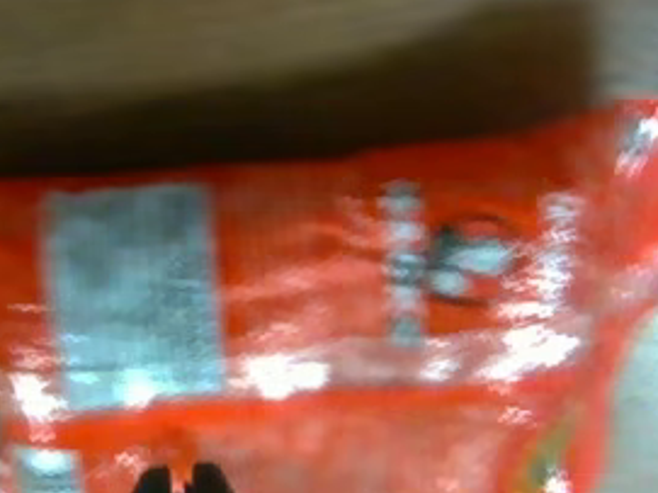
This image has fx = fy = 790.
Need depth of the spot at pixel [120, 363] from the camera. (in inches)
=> Its depth is about 5.7 in.
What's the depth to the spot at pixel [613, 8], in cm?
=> Roughly 17.2 cm.
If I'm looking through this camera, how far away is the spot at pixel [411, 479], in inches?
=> 6.8 in, roughly.
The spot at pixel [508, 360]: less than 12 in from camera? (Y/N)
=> Y
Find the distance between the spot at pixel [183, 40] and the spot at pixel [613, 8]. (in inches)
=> Roughly 3.5 in in a straight line.
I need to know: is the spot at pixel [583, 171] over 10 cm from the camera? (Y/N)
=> Y
